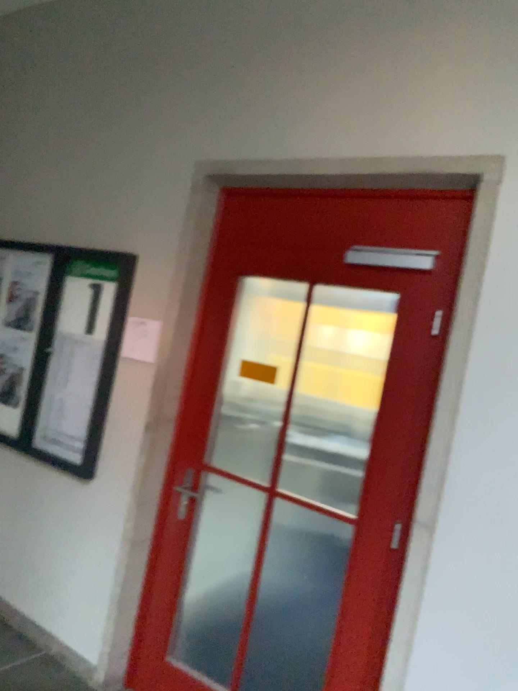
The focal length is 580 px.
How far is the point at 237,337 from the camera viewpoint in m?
2.77

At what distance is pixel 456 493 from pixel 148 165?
209 cm

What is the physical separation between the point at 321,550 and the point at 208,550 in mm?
590

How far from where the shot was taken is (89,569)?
9.29ft

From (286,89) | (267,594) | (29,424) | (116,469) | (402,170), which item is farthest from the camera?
(29,424)

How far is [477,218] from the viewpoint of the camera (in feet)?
6.48

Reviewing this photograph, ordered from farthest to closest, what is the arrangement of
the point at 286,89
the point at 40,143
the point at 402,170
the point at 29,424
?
the point at 40,143
the point at 29,424
the point at 286,89
the point at 402,170

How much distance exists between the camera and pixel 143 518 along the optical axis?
8.72ft

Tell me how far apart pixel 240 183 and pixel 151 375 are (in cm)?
97

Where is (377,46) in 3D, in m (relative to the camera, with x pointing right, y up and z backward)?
(0.47, 1.15, -2.28)

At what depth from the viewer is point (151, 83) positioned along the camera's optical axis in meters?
2.97

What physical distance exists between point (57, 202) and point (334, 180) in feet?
5.74

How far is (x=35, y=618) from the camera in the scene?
9.75ft

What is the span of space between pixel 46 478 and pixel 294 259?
5.84 ft

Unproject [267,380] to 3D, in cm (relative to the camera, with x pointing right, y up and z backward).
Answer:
(4, -19, -262)

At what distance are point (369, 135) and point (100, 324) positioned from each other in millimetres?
1604

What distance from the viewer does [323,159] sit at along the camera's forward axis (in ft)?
7.68

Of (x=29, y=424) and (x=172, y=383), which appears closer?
(x=172, y=383)

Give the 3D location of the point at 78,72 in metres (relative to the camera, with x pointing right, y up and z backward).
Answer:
(-1.03, 1.51, -3.31)

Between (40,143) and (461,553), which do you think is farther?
(40,143)

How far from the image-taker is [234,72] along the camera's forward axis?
2.67 metres

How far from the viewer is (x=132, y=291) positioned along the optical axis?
2869 mm

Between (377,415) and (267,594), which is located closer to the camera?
(377,415)
